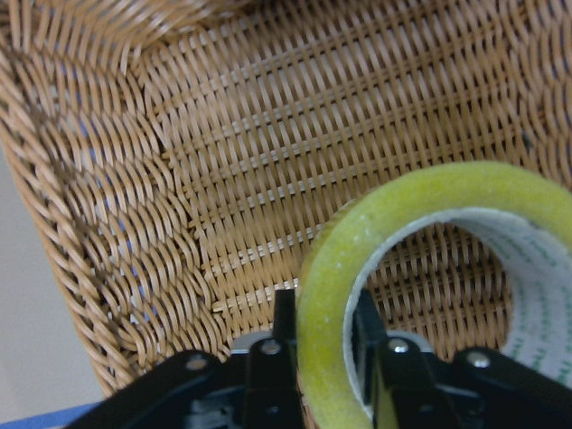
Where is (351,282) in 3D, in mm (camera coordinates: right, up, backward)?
(21, -22, -134)

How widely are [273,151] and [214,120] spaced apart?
3.4 centimetres

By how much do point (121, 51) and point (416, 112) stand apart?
14.9cm

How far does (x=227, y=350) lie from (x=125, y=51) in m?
0.162

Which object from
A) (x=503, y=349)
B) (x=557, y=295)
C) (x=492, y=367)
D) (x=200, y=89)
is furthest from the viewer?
(x=200, y=89)

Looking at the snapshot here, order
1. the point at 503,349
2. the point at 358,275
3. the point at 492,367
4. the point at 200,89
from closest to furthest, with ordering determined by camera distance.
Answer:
the point at 492,367
the point at 358,275
the point at 503,349
the point at 200,89

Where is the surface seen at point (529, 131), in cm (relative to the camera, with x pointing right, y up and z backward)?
(11.9, 4.1, -20.4)

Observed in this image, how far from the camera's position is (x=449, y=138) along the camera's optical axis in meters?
0.209

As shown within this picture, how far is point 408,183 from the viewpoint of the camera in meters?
0.136

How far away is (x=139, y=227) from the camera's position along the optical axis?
20.5 centimetres

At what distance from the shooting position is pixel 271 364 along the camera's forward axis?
102mm

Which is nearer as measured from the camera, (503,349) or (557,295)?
(557,295)

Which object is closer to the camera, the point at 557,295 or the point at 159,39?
the point at 557,295

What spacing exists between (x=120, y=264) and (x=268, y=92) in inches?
4.33

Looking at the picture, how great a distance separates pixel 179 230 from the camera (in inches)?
8.56

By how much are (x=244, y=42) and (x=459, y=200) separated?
0.134 m

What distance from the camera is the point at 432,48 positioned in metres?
0.206

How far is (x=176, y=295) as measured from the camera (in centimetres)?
21.2

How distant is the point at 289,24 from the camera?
20.8cm

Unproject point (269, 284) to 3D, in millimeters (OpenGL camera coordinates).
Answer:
(-9, -37, -223)

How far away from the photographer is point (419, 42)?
20.6 cm

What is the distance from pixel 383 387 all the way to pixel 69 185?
6.22 inches
